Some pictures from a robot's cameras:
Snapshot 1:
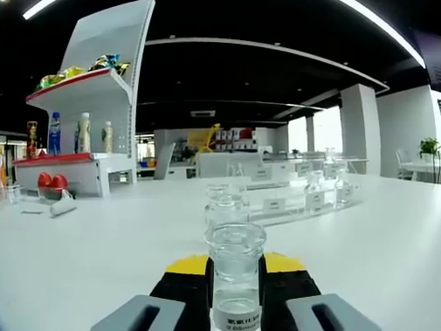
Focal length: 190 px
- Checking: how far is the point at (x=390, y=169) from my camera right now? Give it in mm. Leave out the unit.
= 3450
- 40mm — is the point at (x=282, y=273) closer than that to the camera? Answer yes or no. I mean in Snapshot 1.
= no
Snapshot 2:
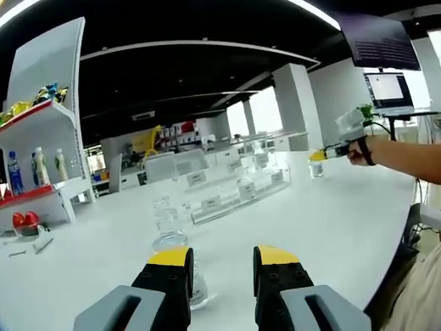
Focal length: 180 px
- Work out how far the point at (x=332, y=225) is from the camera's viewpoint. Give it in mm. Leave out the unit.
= 258
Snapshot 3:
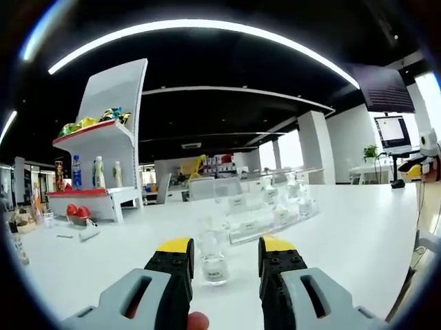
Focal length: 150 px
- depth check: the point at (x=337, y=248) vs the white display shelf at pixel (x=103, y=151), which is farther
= white display shelf at pixel (x=103, y=151)
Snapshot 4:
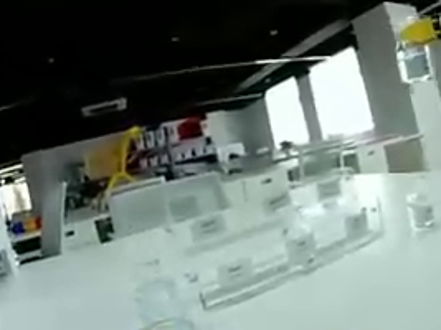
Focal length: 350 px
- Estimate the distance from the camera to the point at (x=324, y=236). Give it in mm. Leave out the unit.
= 514
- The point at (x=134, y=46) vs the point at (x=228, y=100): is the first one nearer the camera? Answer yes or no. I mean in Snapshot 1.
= yes
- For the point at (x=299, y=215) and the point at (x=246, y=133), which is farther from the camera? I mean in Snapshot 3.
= point at (x=246, y=133)
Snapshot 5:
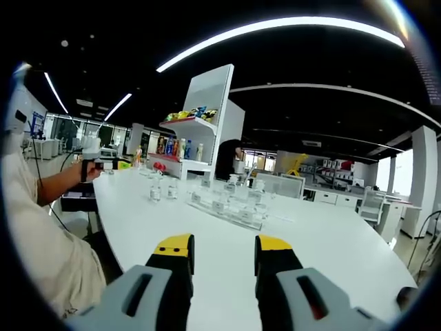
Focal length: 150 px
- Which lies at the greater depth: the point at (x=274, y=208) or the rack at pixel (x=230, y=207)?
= point at (x=274, y=208)
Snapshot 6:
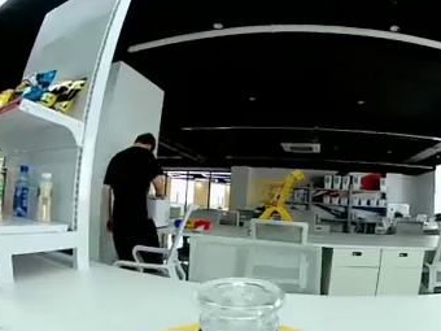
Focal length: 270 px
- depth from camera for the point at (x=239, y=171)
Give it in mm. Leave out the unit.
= 5303
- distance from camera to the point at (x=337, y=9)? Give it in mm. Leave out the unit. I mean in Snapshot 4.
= 4405
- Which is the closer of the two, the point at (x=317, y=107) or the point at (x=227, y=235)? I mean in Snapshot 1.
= point at (x=227, y=235)
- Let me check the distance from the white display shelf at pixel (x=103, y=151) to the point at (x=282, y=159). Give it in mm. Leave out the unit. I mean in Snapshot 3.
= 5891
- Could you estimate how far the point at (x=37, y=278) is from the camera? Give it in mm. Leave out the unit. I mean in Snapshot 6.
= 672
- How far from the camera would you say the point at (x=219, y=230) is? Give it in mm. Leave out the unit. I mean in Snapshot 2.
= 356
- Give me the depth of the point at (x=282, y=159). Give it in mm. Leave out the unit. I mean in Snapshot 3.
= 5696
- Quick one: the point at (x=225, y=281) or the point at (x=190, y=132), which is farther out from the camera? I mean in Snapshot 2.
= point at (x=190, y=132)
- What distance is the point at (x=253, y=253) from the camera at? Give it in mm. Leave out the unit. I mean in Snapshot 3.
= 275
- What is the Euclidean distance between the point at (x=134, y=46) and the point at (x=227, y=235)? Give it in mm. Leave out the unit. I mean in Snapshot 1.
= 1240
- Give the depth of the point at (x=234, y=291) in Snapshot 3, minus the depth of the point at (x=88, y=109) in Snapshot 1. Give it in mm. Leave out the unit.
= -674
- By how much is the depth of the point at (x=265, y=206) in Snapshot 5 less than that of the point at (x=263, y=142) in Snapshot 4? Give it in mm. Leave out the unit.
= 5373
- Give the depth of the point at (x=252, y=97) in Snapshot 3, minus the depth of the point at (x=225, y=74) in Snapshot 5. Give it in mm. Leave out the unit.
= 1938
